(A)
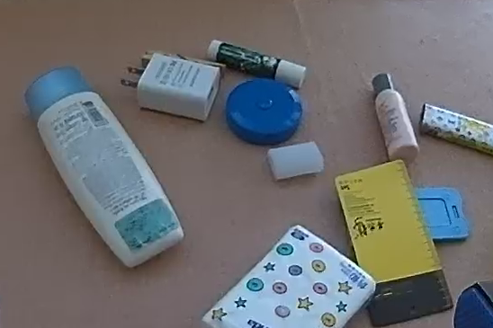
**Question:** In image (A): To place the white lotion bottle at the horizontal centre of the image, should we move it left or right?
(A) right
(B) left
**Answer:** A

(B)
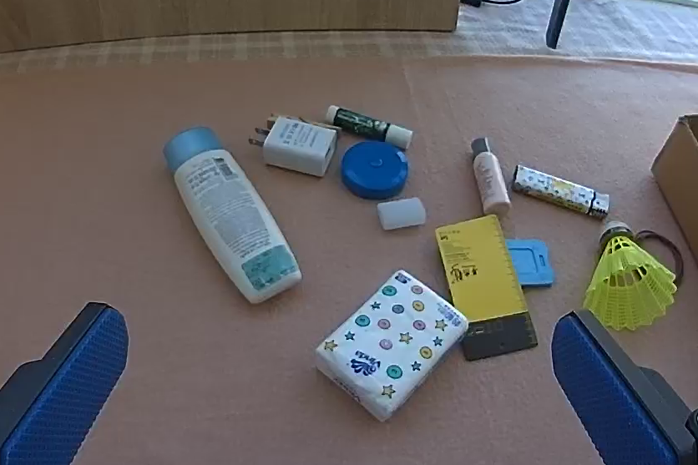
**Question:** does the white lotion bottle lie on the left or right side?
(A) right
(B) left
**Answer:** B

